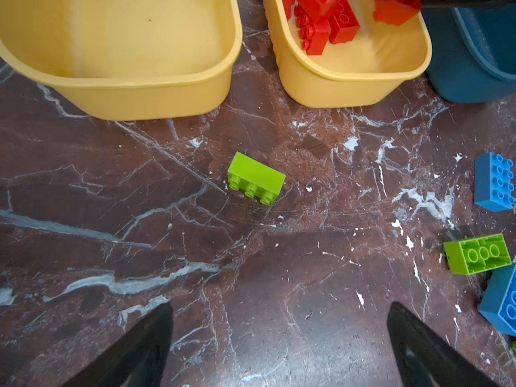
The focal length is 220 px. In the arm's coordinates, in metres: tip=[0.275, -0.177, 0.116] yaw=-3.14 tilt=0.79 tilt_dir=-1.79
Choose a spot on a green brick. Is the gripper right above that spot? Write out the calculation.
Green brick: pixel (256, 181)
Going straight down, the gripper lands at: (251, 290)
Offset right in the image: about -0.003 m
Offset up in the image: about 0.085 m
Image right, in the arm's axes = (cos(yaw), sin(yaw)) = (cos(-3.14), sin(-3.14)) = (-1.000, -0.002)
Image up, in the arm's axes = (-sin(yaw), cos(yaw)) = (0.002, -1.000)
Move = offset right * image right + offset up * image up = -0.003 * (-1.000, -0.002) + 0.085 * (0.002, -1.000) = (0.003, -0.085) m
Goal = tip + move = (0.275, -0.177) + (0.003, -0.085) = (0.278, -0.262) m
Length of the move = sqrt(0.003^2 + (-0.085)^2) = 0.085 m
Lined up (within 0.02 m)? 0.085 >= 0.02, so no
